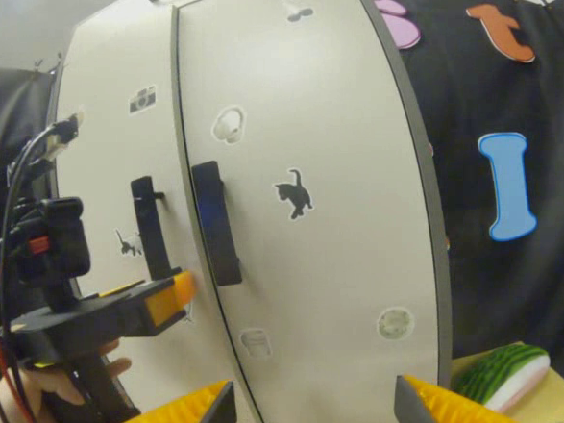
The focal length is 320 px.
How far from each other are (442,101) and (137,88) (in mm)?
631

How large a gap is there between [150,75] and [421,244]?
40.6cm

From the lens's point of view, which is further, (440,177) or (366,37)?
(440,177)

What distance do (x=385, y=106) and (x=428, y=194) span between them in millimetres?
115

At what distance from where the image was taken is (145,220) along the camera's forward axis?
309mm

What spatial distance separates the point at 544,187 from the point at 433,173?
1.842ft

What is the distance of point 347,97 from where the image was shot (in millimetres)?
305

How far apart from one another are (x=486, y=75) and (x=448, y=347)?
73.3 centimetres

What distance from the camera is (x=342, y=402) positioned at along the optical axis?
12.56 inches

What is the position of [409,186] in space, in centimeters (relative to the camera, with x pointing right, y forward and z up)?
(12.8, 29.2, 3.3)

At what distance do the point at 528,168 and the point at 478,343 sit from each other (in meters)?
0.533

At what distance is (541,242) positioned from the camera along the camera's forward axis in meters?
0.558

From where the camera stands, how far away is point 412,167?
29.1cm

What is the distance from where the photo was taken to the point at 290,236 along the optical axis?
32.3cm

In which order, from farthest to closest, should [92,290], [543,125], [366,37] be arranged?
[543,125] → [92,290] → [366,37]

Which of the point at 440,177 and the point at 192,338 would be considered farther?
the point at 440,177

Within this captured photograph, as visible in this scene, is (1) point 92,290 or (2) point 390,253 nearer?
(2) point 390,253

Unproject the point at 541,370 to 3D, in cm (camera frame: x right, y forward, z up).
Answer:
(50.9, 35.6, -33.1)

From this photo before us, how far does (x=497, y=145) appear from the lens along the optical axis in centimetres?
58.7

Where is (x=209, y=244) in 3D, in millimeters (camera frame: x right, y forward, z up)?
(-74, 307, -37)

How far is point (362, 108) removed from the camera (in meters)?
0.302

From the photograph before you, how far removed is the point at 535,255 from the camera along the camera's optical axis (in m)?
0.563

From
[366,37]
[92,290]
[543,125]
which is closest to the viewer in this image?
[366,37]
